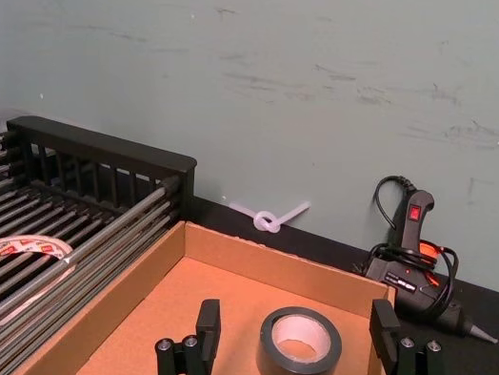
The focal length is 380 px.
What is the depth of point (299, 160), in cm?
40.4
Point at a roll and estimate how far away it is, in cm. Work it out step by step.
Location: (301, 343)
Edge pixels: (259, 346), (341, 346)
Apparent size = 341 - 259 = 82 px
Actual size ≈ 5.9 cm
Distance = focal length * actual size / apparent size = 380 * 5.9 / 82 = 27.3 cm
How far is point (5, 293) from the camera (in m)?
0.30
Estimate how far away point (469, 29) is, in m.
0.29
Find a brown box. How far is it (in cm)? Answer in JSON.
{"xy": [93, 373], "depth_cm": 25.3}
